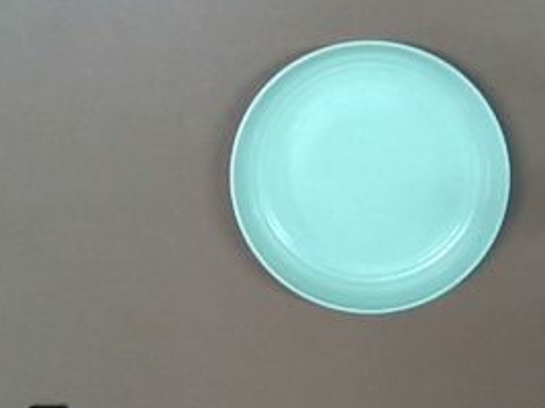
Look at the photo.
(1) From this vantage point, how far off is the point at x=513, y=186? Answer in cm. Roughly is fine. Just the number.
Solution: 58
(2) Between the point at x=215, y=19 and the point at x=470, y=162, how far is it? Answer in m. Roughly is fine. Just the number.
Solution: 0.21
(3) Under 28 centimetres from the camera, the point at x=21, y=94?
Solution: No
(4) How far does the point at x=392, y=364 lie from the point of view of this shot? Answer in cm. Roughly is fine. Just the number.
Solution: 62
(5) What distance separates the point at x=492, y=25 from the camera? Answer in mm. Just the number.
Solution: 549
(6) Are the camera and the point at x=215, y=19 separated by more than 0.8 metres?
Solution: No
